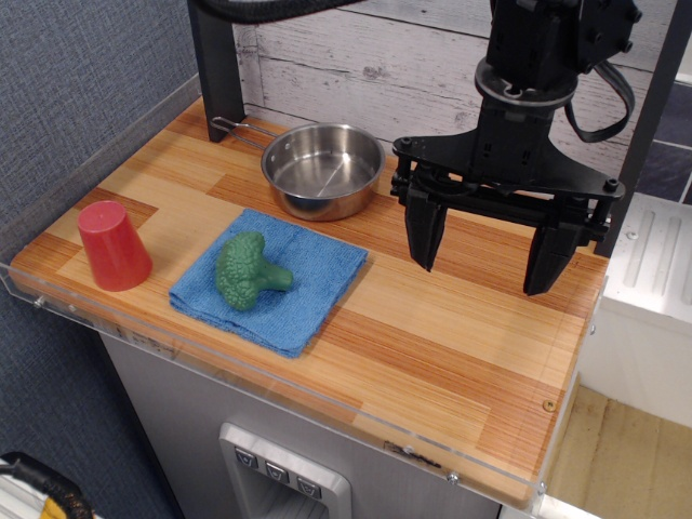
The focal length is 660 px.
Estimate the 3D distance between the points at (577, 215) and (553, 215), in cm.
1.1
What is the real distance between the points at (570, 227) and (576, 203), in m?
0.012
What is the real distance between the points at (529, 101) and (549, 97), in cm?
0.8
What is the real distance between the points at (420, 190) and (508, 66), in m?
0.072
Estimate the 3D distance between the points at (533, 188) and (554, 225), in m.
0.021
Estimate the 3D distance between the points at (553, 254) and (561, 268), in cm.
1.0
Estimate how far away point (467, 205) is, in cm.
31.0
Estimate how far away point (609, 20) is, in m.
0.235
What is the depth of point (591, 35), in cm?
23.2
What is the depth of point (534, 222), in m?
0.304
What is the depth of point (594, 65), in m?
0.247
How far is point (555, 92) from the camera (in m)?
0.252
